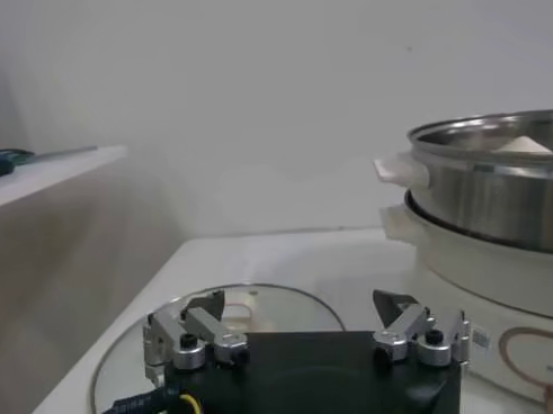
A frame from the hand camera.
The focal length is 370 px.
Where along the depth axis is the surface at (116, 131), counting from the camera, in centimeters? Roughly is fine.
Roughly 73 centimeters from the viewpoint.
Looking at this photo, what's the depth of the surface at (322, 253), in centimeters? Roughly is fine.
The surface at (322, 253) sits about 65 centimeters away.
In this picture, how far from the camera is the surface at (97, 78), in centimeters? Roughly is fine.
Roughly 70 centimeters from the viewpoint.
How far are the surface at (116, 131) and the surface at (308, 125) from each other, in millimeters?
Looks like 375 millimeters.
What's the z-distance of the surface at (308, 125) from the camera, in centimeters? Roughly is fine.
Roughly 69 centimeters from the viewpoint.
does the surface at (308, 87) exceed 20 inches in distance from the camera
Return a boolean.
True
